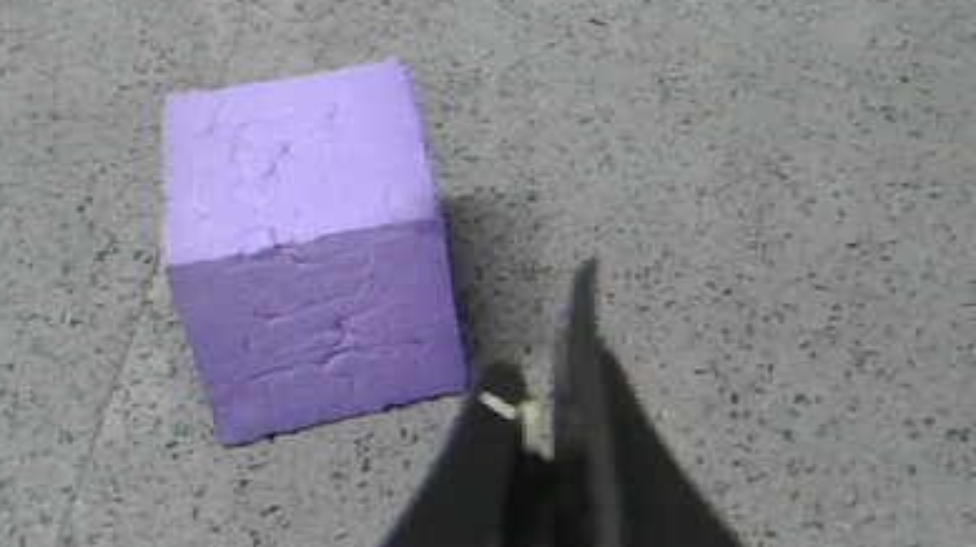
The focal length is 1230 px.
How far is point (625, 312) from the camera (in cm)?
31.3
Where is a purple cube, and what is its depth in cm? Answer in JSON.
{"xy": [309, 267], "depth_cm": 26.2}
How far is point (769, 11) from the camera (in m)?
0.413
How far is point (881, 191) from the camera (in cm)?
34.1
